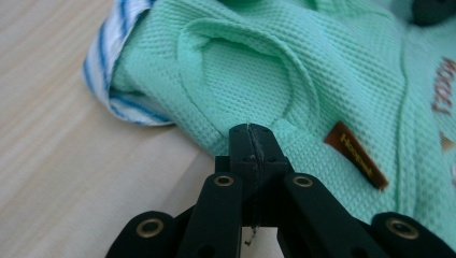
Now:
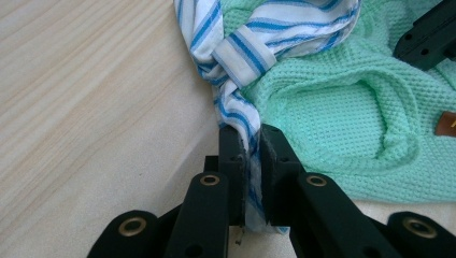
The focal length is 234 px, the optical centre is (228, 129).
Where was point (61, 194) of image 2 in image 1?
[48, 238]
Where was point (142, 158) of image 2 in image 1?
[132, 197]
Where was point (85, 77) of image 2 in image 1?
[71, 109]
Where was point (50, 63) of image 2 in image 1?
[33, 94]
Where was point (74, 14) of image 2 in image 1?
[58, 38]
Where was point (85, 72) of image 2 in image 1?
[71, 103]
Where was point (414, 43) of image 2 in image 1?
moved
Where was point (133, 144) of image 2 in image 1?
[123, 181]
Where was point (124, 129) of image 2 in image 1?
[112, 165]
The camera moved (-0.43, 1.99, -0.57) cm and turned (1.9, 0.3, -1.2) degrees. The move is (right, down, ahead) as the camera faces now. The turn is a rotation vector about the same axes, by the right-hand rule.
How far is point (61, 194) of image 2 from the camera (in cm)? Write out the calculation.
Match in image 1: (48, 238)
Lens distortion: small
With the camera's turn undone = (48, 238) rotated by (-1.9, -0.3, 1.2) degrees = (41, 244)
Shift in y = 244 − 194 = 50 px
Pixels from centre = 244 − 129 = 115 px
Depth = (focal length × move down − pixels from centre × move ahead) ÷ shift = (234 × 1.99 − 115 × (-0.57)) ÷ 50 = (465.66 − (-65.55)) ÷ 50 = 531.21 ÷ 50 = 10.6 cm
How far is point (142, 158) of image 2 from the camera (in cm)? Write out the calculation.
Match in image 1: (132, 197)
Lens distortion: small
With the camera's turn undone = (132, 197) rotated by (-1.9, -0.3, 1.2) degrees = (128, 204)
Shift in y = 204 − 158 = 46 px
Pixels from centre = 204 − 129 = 75 px
Depth = (focal length × move down − pixels from centre × move ahead) ÷ shift = (234 × 1.99 − 75 × (-0.57)) ÷ 46 = (465.66 − (-42.75)) ÷ 46 = 508.41 ÷ 46 = 11.1 cm
